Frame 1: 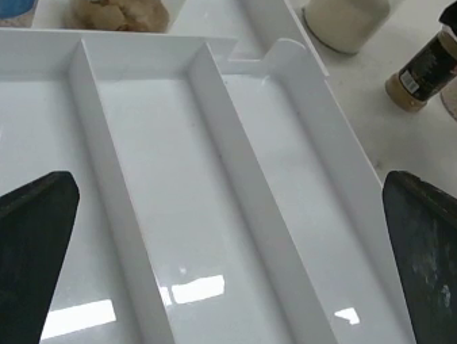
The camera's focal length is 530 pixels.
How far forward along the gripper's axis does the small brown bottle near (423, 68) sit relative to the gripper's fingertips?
23.3 centimetres
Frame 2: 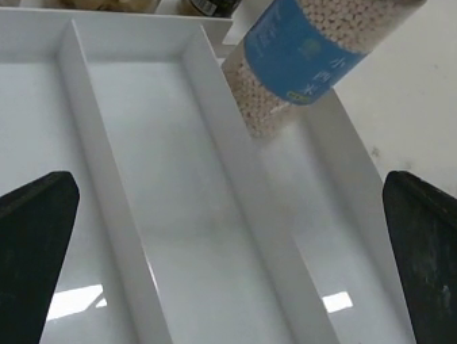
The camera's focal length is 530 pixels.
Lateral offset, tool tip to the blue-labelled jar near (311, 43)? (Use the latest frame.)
right 3.9 centimetres
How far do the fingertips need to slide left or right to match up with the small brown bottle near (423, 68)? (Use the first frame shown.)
right 15.4 centimetres
